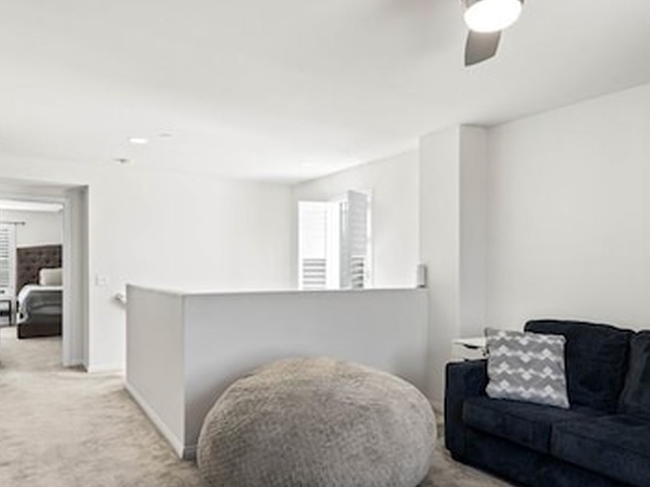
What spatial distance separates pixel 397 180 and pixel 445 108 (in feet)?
5.23

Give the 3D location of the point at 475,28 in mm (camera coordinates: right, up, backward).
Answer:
(571, 817, -2085)

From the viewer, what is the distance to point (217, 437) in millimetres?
2624

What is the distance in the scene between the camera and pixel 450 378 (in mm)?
3331

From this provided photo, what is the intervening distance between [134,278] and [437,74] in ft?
14.5

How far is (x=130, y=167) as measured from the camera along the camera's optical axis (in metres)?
6.15

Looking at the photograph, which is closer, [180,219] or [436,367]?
[436,367]

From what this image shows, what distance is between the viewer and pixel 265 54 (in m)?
2.91

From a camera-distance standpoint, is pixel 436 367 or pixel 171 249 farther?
pixel 171 249

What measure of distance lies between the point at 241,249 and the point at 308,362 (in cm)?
393

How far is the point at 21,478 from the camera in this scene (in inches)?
117

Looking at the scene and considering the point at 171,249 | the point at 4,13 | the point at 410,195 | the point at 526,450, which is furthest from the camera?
the point at 171,249

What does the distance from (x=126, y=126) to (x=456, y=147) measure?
8.91ft

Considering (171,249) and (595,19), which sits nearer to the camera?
(595,19)

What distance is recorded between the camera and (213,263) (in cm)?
674

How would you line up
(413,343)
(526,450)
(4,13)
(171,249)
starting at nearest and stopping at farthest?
(4,13) < (526,450) < (413,343) < (171,249)

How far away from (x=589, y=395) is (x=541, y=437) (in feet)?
1.99

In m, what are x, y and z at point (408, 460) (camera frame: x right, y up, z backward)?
(0.41, -1.08, -2.60)

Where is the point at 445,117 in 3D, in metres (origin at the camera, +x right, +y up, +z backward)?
(0.92, 0.96, -4.16)

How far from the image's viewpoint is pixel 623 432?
8.43 feet

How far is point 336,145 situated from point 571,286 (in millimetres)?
2383

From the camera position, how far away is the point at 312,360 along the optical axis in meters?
3.27

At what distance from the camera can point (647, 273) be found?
3.36 metres
